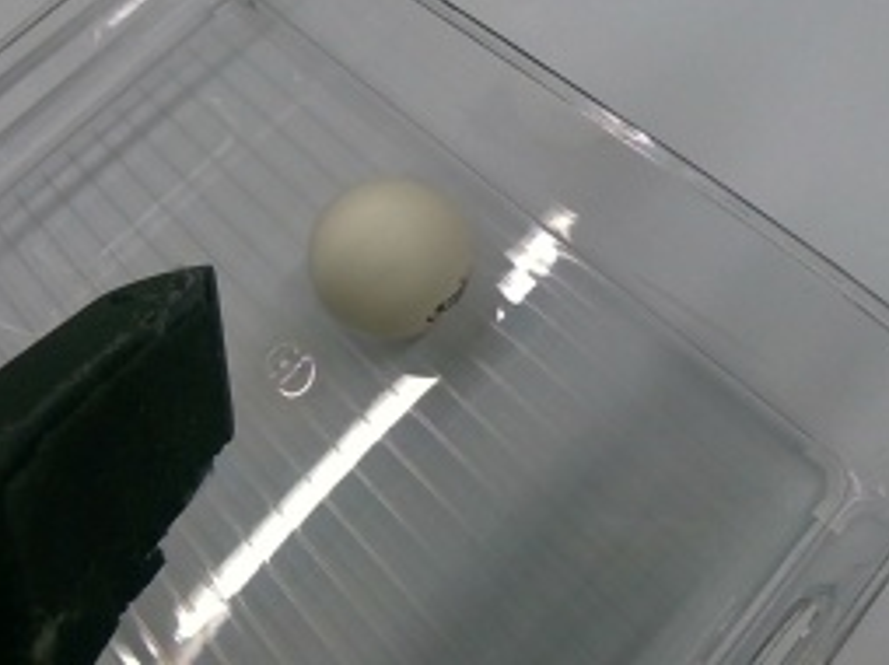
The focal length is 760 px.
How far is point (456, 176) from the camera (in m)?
0.230
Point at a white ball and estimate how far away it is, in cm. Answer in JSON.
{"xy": [390, 236], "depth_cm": 19.0}
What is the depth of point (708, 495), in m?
0.186
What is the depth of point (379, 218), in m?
0.191
